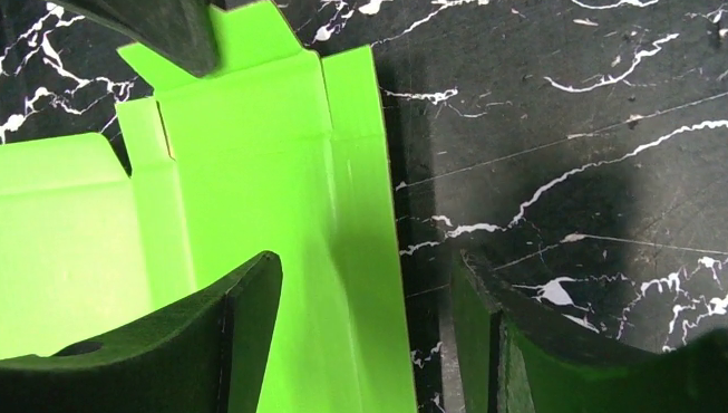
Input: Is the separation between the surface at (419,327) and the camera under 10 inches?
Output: yes
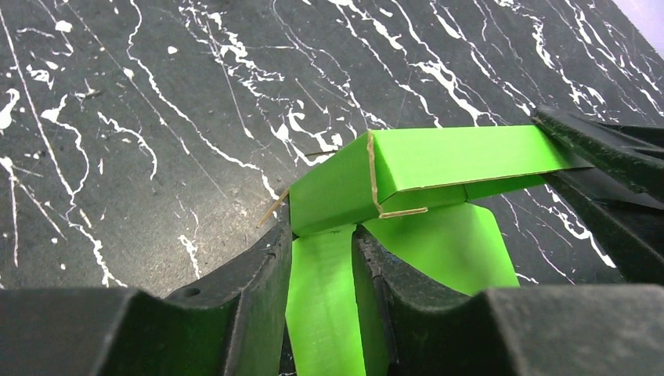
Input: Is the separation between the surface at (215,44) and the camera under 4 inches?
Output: no
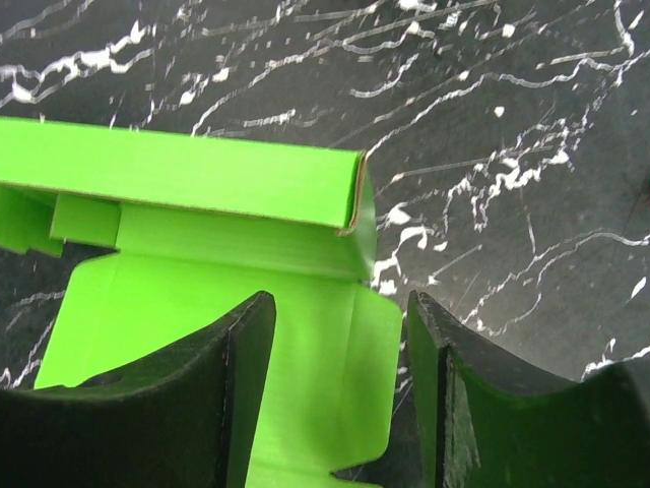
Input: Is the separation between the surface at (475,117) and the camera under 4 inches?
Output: no
